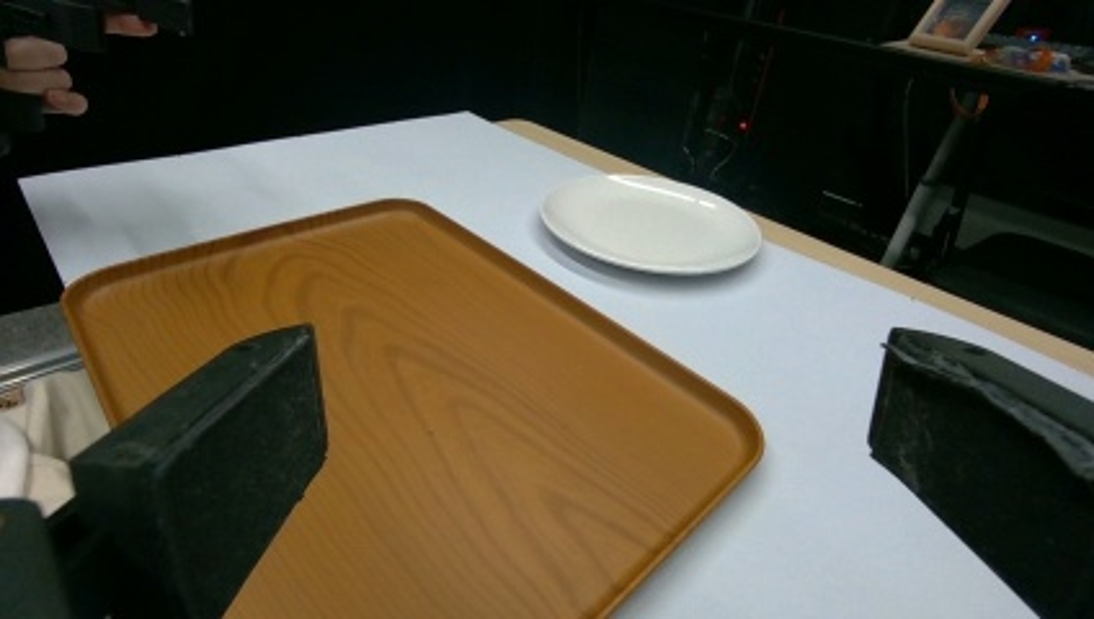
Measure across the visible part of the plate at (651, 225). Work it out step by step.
True size ≈ 19.7 cm
Opposite edges: (545, 224), (754, 224)
Size in pixels = 754 - 545 = 209 px
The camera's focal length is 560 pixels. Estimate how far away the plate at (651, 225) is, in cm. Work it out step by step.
Distance from the camera = focal length · true size / size in pixels = 560 · 19.7 / 209 = 52.8 cm
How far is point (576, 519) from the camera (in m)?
0.259
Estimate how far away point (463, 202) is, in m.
0.545
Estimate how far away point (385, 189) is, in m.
0.553
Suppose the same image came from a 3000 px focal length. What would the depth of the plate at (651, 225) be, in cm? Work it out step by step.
Distance from the camera = focal length · true size / size in pixels = 3000 · 19.7 / 209 = 282.8 cm
